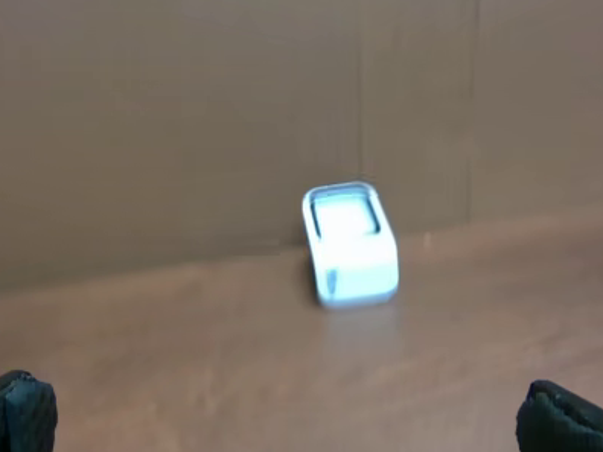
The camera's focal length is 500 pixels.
range to point (70,101) (meters): 0.585
range to point (98,271) (meters): 0.685
range to point (408,226) (meters): 0.693
range to point (47,238) (meters): 0.659
range to point (309,296) (meters): 0.563
range to point (66,222) (meters): 0.651
estimated depth of point (137,353) (meters): 0.499
